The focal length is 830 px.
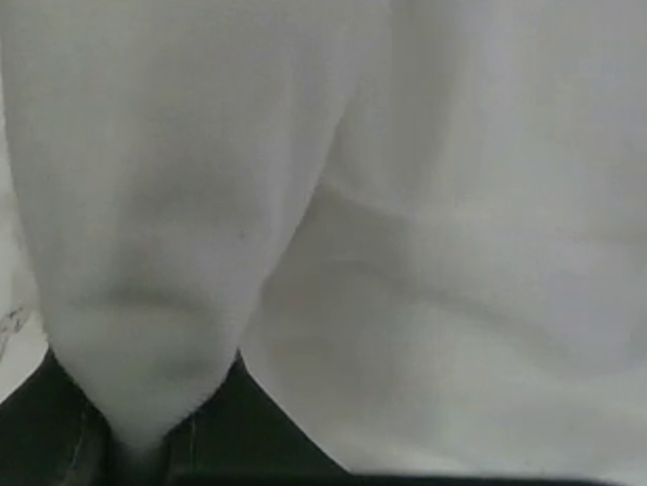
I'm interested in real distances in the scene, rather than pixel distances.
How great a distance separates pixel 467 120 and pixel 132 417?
0.099 metres

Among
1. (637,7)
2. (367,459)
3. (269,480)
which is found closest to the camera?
(269,480)

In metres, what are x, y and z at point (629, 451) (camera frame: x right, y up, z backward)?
(0.061, -0.042, -0.181)

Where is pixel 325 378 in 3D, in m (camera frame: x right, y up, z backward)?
(0.000, -0.030, -0.188)

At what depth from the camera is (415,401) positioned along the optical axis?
0.186 m

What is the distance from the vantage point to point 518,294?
0.174 m

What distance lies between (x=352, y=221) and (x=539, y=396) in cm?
5.3

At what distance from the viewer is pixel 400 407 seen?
0.614 feet

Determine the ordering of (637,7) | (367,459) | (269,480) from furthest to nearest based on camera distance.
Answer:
(367,459), (637,7), (269,480)

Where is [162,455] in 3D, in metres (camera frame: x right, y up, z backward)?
(-0.017, -0.022, -0.084)

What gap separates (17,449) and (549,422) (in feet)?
0.420

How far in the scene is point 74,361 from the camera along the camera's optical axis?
0.355ft

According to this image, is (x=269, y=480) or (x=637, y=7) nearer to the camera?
(x=269, y=480)

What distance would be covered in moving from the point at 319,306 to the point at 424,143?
0.140 feet

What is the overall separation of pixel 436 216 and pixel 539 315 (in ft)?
0.093

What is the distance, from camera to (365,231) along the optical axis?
0.577 feet

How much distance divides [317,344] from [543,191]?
0.057m

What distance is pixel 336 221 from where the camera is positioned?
17.6cm

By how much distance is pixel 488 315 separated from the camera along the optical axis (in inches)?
6.94

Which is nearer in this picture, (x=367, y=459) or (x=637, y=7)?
(x=637, y=7)

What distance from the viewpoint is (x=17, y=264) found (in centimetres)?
19.0

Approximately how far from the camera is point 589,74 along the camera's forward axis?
0.162 m
